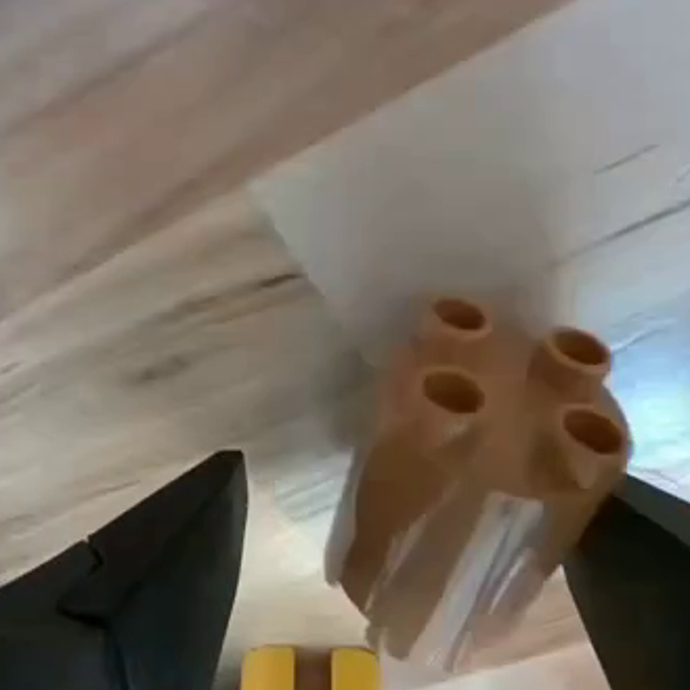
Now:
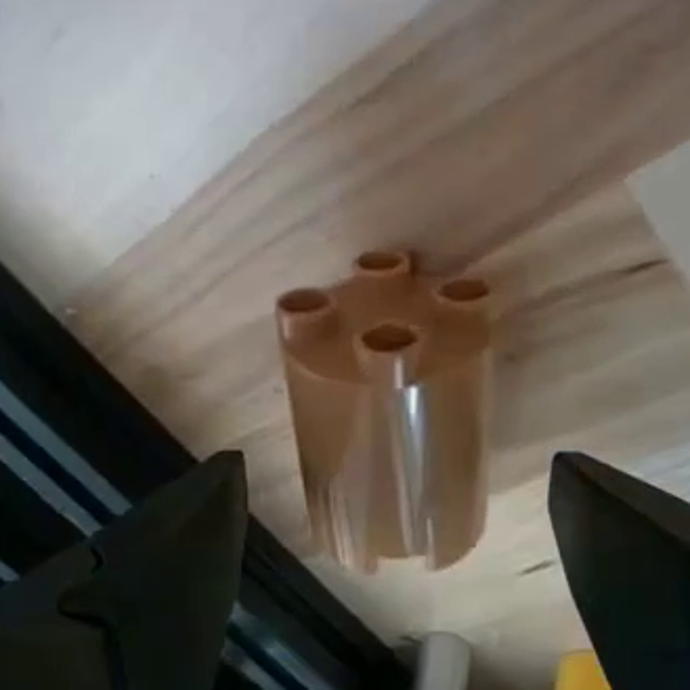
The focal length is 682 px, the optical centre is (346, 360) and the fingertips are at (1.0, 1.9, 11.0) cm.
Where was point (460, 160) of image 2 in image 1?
[50, 149]
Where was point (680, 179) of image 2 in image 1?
[311, 187]
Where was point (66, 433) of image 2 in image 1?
out of view
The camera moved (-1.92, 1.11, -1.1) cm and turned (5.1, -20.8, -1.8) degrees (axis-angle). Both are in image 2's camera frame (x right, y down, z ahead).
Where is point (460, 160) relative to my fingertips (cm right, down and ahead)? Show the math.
In image 1: (50, 149)
Lens distortion: small
Corrected for the turn = (50, 149) rotated by (-5.1, 20.8, 1.8) degrees = (323, 224)
Shift in x = 323 - 460 = -137 px
Pixels from centre = 323 - 346 = -23 px
Depth = (focal length * move right - pixels from centre * move ahead) / shift = (682 * (-1.92) - (-23) * (-1.1)) / (-137) = (-1309.44 - 25.3) / (-137) = -1334.74 / (-137) = 9.7 cm
Right of the camera = (x - centre x) * depth / focal length = (460 - 346) * 9.7 / 682 = 1.6 cm
Down from the camera = (y - centre y) * depth / focal length = (160 - 360) * 9.7 / 682 = -2.8 cm
From the fingertips = (right, down, depth) - fingertips = (1.6, -2.8, 9.7) - (1.0, 1.9, 11.0) = (0.6, -4.7, -1.3) cm
Between the fingers? no
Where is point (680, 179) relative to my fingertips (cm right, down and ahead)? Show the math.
In image 1: (311, 187)
Lens distortion: small
Corrected for the turn = (311, 187) rotated by (-5.1, 20.8, 1.8) degrees = (569, 247)
Shift in x = 569 - 680 = -111 px
Pixels from centre = 569 - 346 = 223 px
Depth = (focal length * move right - pixels from centre * move ahead) / shift = (682 * (-1.92) - 223 * (-1.1)) / (-111) = (-1309.44 - (-245.3)) / (-111) = -1064.14 / (-111) = 9.6 cm
Right of the camera = (x - centre x) * depth / focal length = (680 - 346) * 9.6 / 682 = 4.7 cm
Down from the camera = (y - centre y) * depth / focal length = (179 - 360) * 9.6 / 682 = -2.5 cm
From the fingertips = (right, down, depth) - fingertips = (4.7, -2.5, 9.6) - (1.0, 1.9, 11.0) = (3.7, -4.4, -1.4) cm
Between the fingers? no
